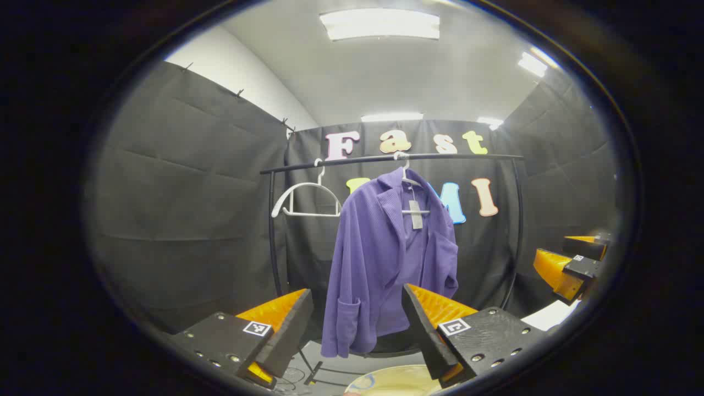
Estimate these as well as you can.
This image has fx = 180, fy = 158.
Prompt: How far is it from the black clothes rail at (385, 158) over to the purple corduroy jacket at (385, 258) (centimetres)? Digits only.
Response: 32

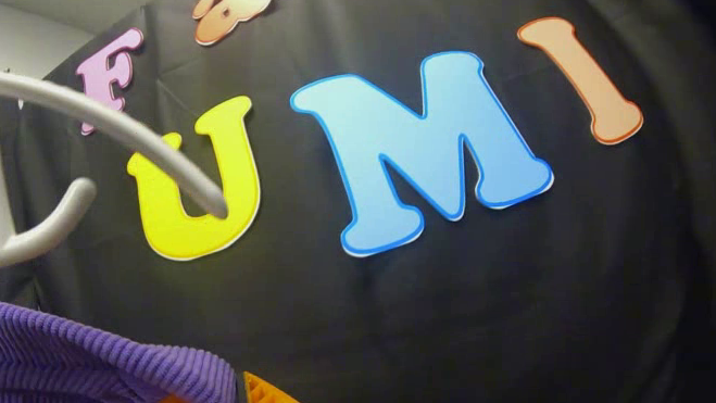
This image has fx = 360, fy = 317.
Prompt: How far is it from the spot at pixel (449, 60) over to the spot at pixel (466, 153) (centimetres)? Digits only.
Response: 18

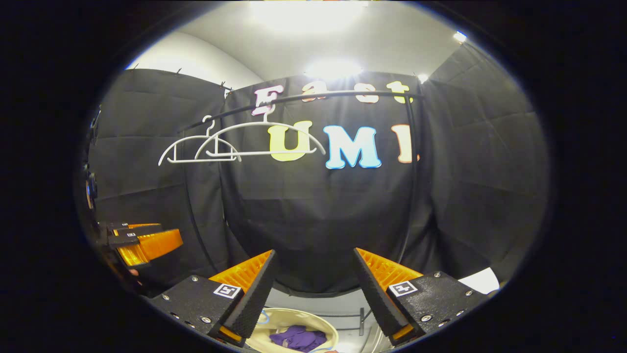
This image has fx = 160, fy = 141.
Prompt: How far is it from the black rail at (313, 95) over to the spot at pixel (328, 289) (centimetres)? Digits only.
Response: 116

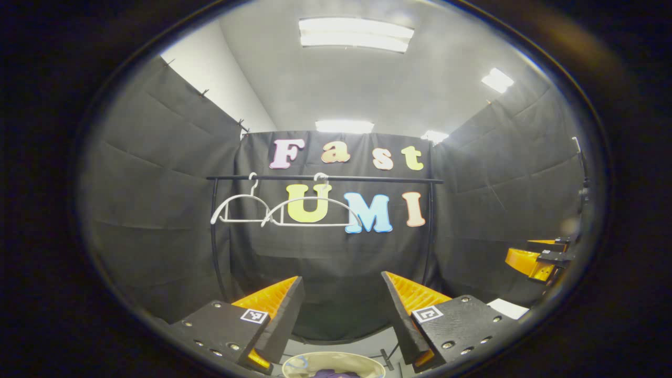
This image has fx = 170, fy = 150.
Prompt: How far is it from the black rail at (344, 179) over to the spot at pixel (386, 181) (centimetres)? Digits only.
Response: 16

